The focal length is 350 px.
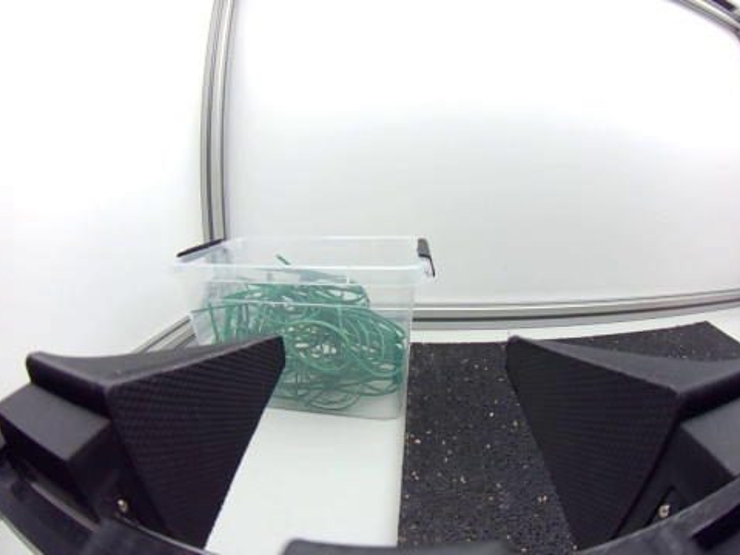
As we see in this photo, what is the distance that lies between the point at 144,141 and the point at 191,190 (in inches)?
6.05

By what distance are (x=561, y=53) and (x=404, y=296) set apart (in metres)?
0.576

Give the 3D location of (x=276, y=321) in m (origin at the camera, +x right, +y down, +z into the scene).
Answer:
(-0.093, 0.044, 0.340)

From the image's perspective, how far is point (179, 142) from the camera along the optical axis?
20.10 inches

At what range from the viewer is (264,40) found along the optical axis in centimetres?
55.6

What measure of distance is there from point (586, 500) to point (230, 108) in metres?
0.741

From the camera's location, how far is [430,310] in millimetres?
600

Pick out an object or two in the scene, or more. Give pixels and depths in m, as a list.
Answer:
- bin [225, 267]: 0.319 m

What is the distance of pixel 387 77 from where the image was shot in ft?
1.805

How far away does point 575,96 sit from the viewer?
1.663 ft

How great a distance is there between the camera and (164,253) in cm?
50.0

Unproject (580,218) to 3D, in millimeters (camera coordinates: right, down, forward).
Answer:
(394, -107, 565)

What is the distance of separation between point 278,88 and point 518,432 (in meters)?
0.666

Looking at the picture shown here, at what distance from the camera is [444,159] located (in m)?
0.576

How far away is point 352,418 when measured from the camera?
1.197 ft

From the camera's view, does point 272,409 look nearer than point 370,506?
No

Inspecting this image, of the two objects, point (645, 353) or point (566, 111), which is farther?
point (566, 111)

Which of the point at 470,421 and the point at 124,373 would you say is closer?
the point at 124,373
